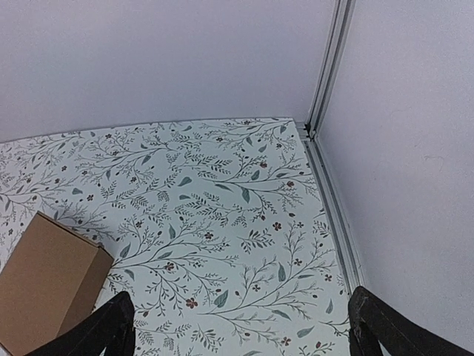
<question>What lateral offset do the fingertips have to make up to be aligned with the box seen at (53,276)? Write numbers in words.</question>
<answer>Left: thirty centimetres</answer>
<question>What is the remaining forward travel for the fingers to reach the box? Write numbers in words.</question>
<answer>Sixteen centimetres</answer>
